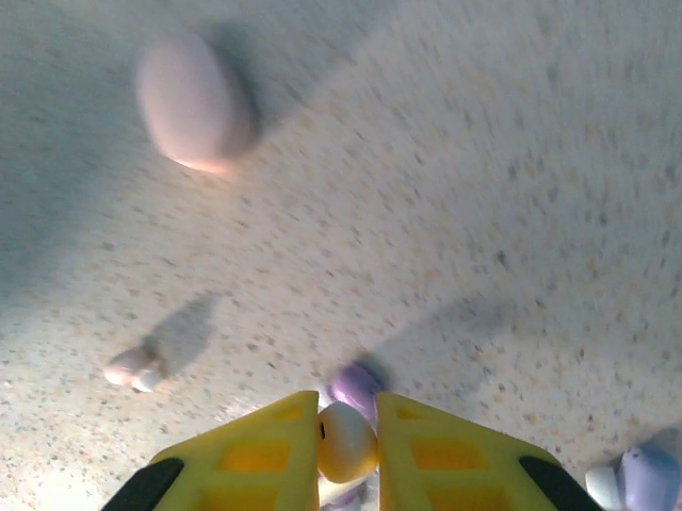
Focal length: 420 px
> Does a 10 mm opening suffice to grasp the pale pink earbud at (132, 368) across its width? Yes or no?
no
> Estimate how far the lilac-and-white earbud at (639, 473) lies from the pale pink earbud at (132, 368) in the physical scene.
201 mm
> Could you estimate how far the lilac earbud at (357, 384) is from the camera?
157 mm
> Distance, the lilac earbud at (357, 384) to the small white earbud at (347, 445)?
71 mm
